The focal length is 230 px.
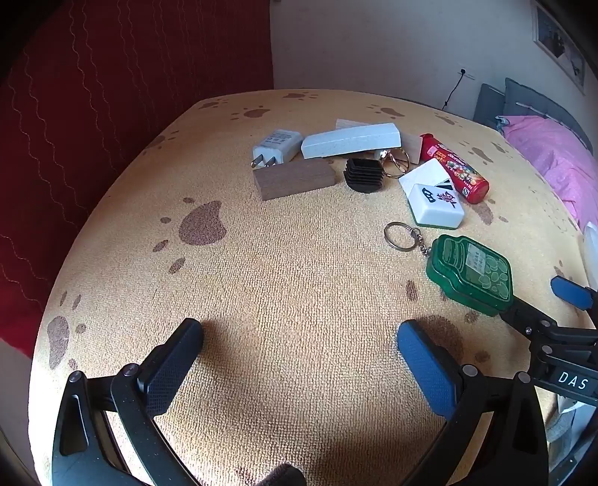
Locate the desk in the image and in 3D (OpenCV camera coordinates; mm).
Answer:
[299, 269], at (0, 9, 132)

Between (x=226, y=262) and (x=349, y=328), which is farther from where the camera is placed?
(x=226, y=262)

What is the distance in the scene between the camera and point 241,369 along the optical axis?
0.320 ft

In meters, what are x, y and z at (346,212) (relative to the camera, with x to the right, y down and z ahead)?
(0.034, -0.030, 0.160)

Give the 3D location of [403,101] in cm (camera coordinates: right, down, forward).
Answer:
(22.1, -32.6, 37.5)

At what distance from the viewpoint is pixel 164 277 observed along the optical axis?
12.7cm

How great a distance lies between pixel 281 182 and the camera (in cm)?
16.3

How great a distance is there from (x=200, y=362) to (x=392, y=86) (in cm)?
175.1

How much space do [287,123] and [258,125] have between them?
0.122ft

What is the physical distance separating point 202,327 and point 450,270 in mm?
139

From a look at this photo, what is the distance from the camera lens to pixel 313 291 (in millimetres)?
124

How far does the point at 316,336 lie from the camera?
0.357 feet

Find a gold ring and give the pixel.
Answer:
(396, 163)

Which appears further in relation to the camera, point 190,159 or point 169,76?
point 169,76

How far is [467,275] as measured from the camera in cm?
10.7

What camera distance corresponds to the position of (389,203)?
0.167 meters

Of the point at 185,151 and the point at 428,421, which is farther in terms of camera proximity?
the point at 185,151

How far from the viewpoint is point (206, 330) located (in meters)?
0.110

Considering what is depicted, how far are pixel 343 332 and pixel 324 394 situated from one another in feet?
0.108
